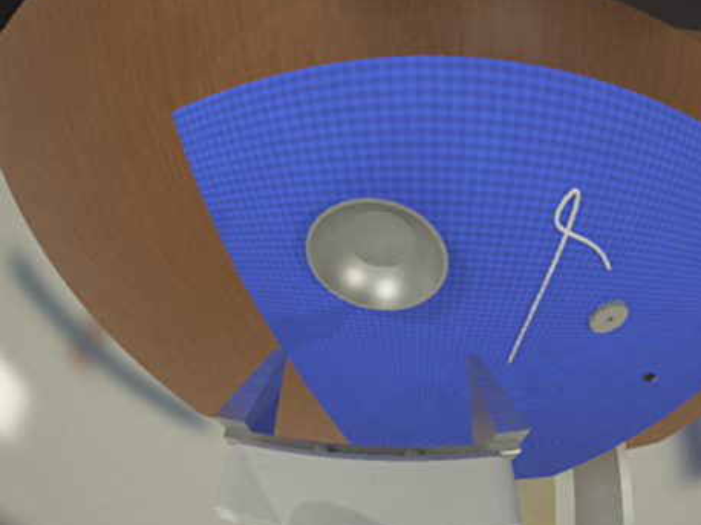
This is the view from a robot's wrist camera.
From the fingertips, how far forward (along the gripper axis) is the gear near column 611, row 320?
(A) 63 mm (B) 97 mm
(B) 97 mm
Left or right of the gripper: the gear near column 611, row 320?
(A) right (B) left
(A) right
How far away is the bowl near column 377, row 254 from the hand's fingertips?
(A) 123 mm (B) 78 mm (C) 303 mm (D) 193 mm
(A) 123 mm
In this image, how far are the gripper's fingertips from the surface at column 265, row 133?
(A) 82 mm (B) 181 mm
(B) 181 mm
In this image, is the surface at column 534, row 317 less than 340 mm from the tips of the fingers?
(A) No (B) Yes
(B) Yes
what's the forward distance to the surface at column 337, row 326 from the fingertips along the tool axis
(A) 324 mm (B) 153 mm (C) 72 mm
(B) 153 mm
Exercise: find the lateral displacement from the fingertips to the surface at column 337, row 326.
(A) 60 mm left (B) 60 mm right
(A) 60 mm left
